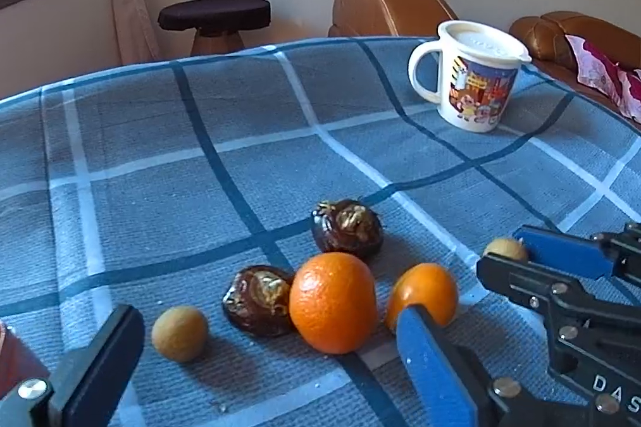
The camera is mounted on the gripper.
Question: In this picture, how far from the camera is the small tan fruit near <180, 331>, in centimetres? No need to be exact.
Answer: Depth: 17 cm.

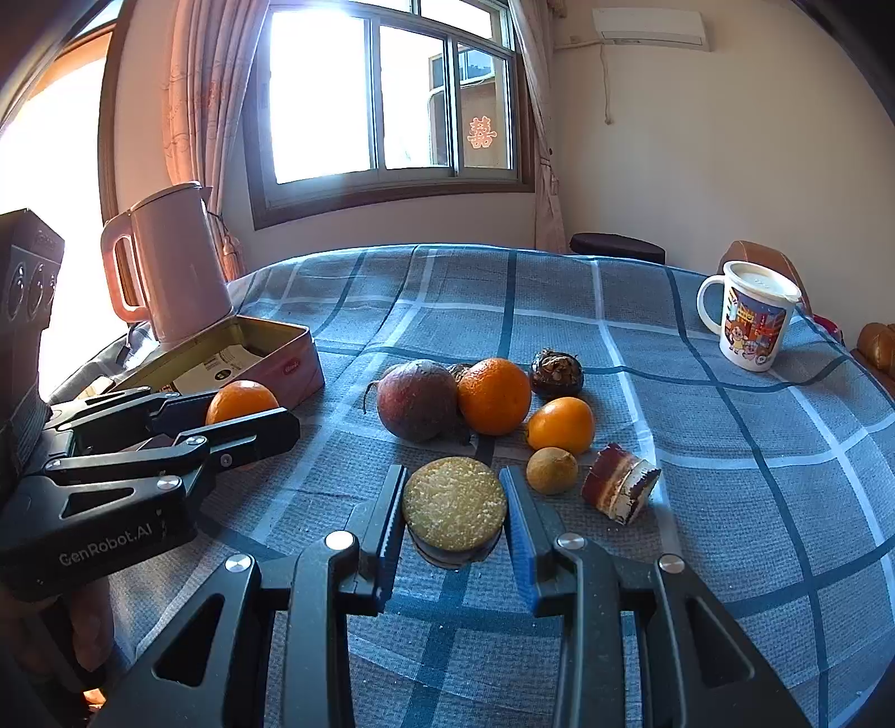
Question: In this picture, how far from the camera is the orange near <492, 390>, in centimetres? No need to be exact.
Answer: Depth: 20 cm.

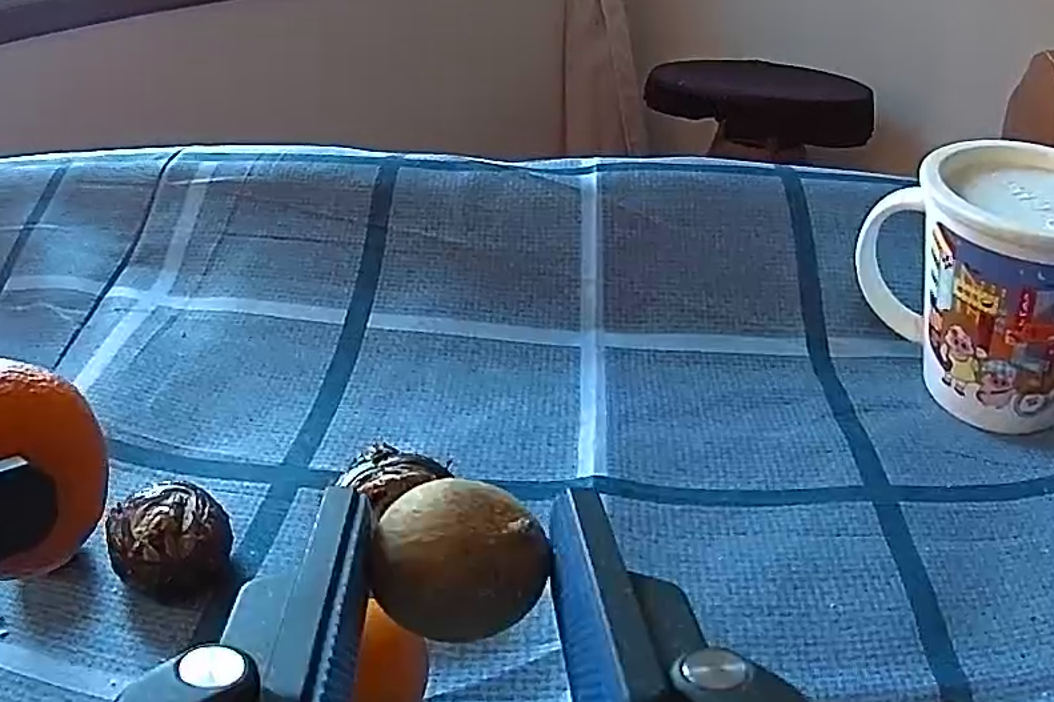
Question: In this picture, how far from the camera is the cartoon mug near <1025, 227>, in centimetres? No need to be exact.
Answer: Depth: 24 cm.

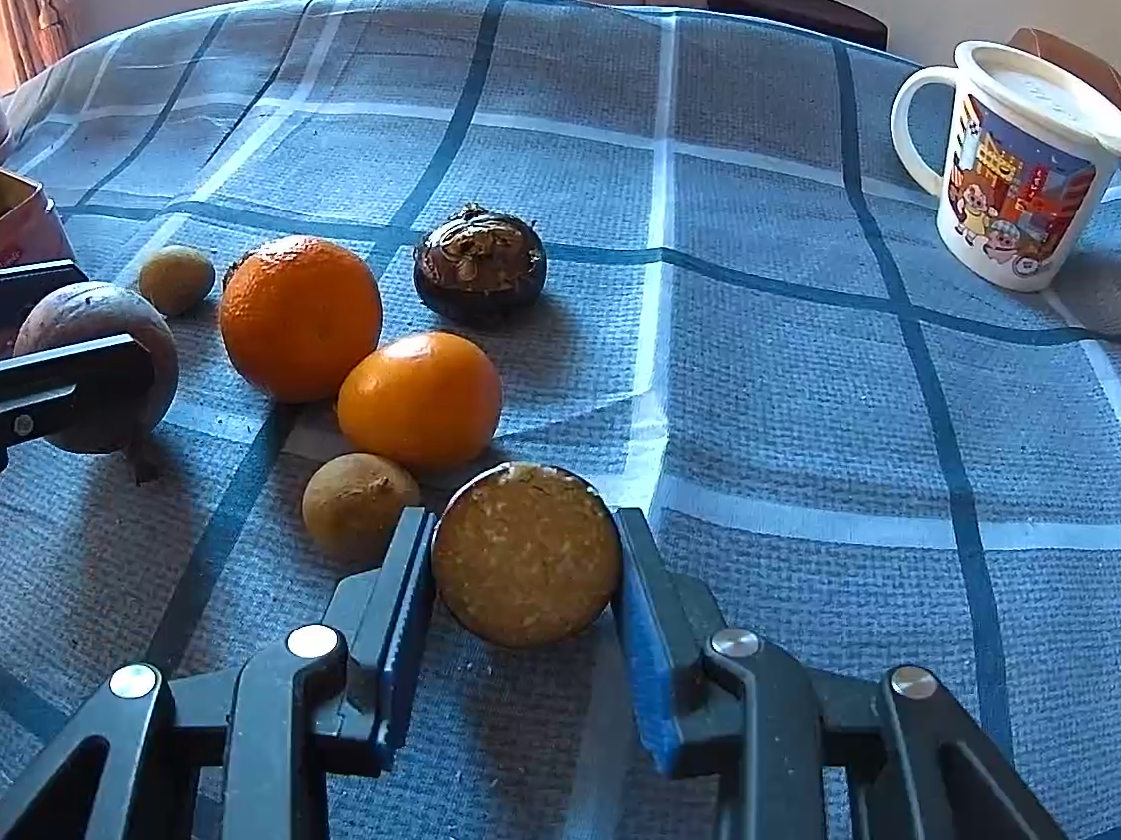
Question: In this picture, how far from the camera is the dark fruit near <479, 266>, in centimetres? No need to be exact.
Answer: Depth: 19 cm.

